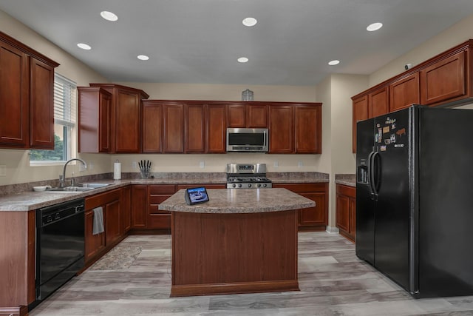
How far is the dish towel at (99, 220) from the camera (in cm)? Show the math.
Endpoints: (98, 207), (98, 234)
Real size ~ 33.7 cm
Size in the image = 234 - 207 = 27 px
Focal length ~ 230 px
Distance from the camera = focal length * real size / size in the image = 230 * 33.7 / 27 = 287.1 cm
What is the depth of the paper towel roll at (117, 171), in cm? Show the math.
Endpoints: (117, 161), (117, 180)
Real size ~ 33.8 cm
Size in the image = 180 - 161 = 19 px
Distance from the camera = focal length * real size / size in the image = 230 * 33.8 / 19 = 409.2 cm
